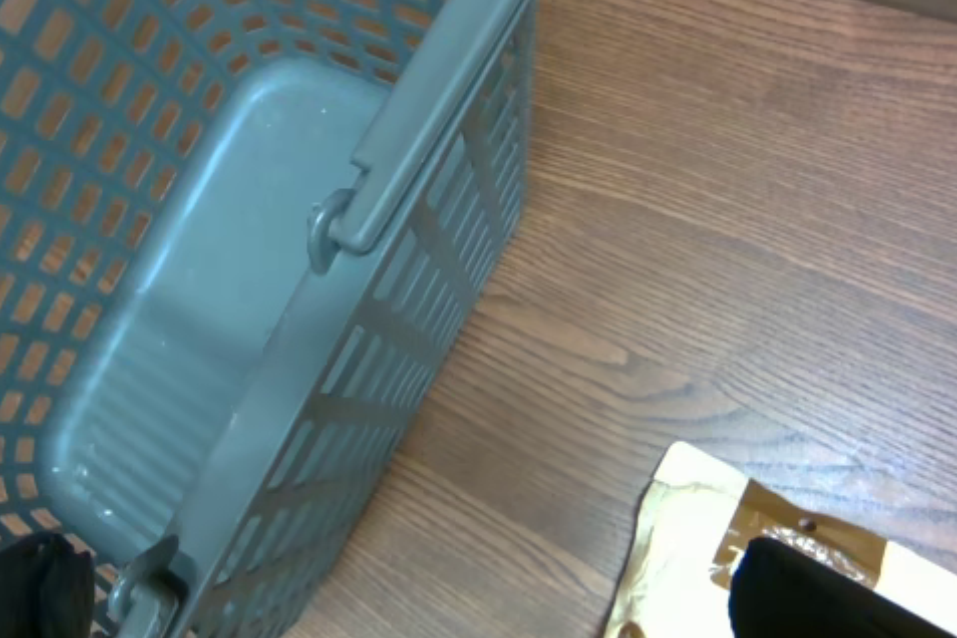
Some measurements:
Prompt: Left or right: which way must the jaws travel to line up with the gray plastic basket at x=151, y=281?
Response: Left

Prompt: how far away is the gray plastic basket at x=151, y=281 from the camera in this shot
Response: About 47.3 centimeters

